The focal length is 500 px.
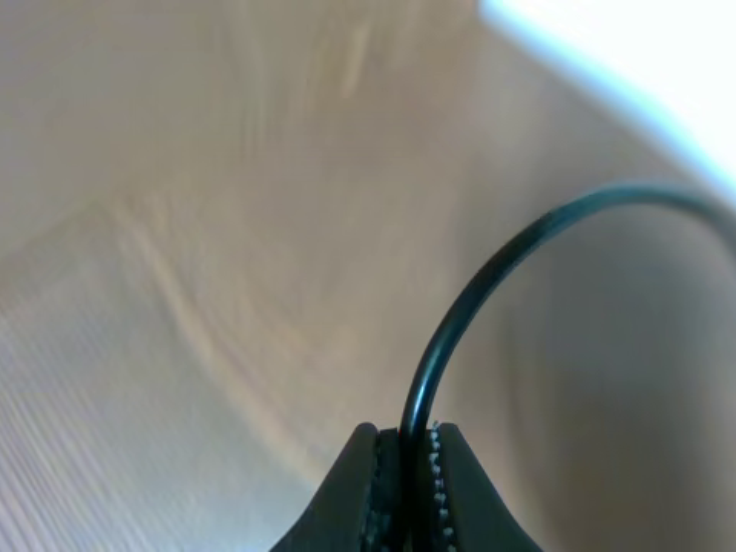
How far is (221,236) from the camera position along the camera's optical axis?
0.338 m

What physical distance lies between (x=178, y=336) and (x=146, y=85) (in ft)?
0.472

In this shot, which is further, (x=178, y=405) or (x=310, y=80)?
(x=310, y=80)

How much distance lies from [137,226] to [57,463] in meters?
0.148

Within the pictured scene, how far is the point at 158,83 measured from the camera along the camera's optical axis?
282 mm

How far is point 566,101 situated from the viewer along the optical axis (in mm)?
384

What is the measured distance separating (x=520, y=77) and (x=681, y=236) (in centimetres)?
17.6

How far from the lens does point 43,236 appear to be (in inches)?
12.05

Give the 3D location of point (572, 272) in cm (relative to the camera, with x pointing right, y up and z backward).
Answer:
(13.7, 0.3, -32.4)

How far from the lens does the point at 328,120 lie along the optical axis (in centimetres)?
37.7

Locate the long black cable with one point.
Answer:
[485,282]

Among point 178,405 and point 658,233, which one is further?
point 658,233

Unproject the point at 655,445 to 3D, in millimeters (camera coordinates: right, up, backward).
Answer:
(169, -100, -278)

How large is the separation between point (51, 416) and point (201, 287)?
10.7 centimetres

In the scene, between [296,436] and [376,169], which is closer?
[296,436]

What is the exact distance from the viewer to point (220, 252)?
33.3 cm

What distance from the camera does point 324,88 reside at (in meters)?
0.373

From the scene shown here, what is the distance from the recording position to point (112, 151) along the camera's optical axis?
29.4 centimetres
